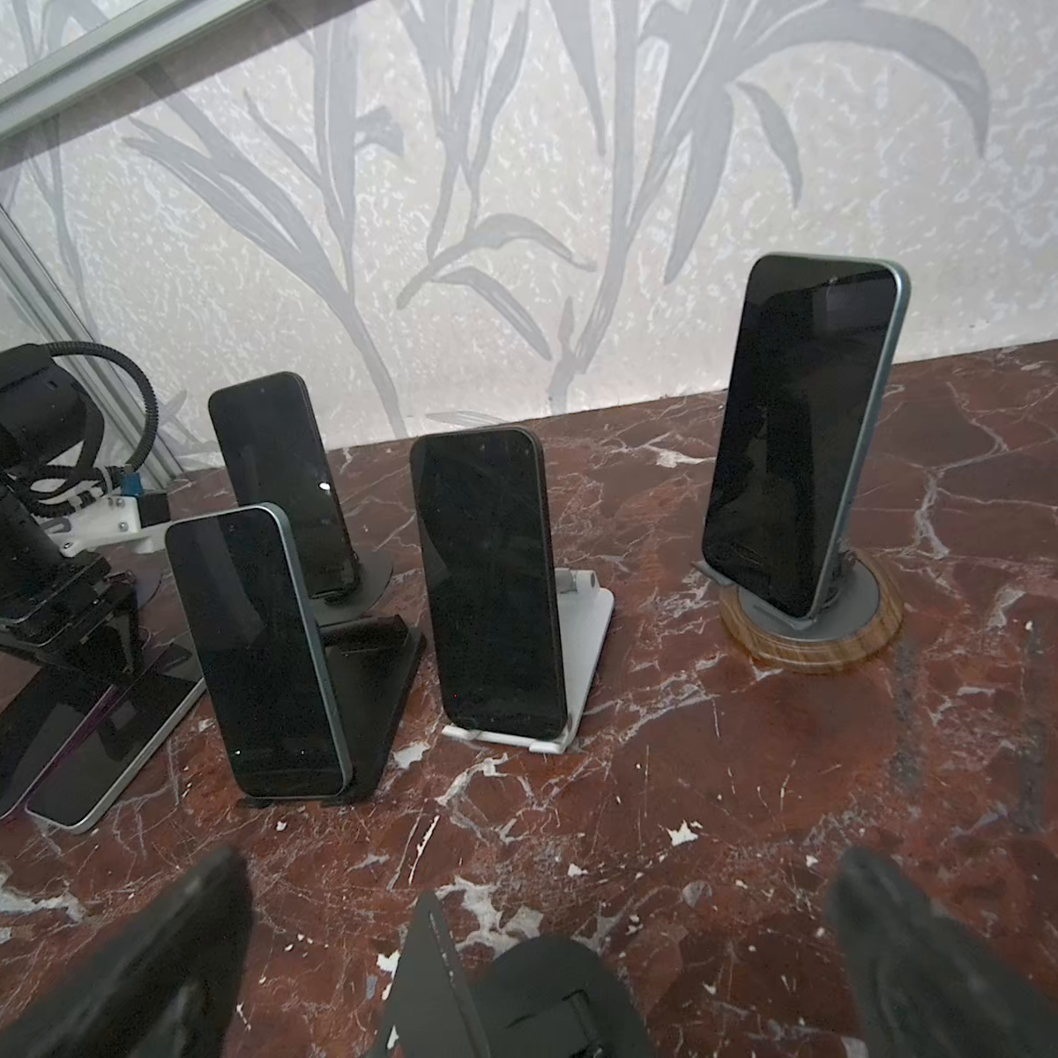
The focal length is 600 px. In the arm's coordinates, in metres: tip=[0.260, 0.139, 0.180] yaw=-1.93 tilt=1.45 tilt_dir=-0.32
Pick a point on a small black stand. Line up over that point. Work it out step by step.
Small black stand: at (504, 990)
Going straight down, the gripper lands: below the image
Offset right in the image ≈ -0.064 m
Offset up in the image ≈ 0.052 m
Image right, in the arm's axes = (cos(yaw), sin(yaw)) = (cos(-1.93), sin(-1.93)) = (-0.352, -0.936)
Image up, in the arm's axes = (-sin(yaw), cos(yaw)) = (0.936, -0.352)
Move = offset right * image right + offset up * image up = -0.064 * (-0.352, -0.936) + 0.052 * (0.936, -0.352) = (0.071, 0.042) m
New position = tip + move = (0.260, 0.139) + (0.071, 0.042) = (0.331, 0.181) m
Distance to move = sqrt(0.071^2 + 0.042^2) = 0.082 m
Lined up already (within 0.02 m)? 0.082 >= 0.02, so no
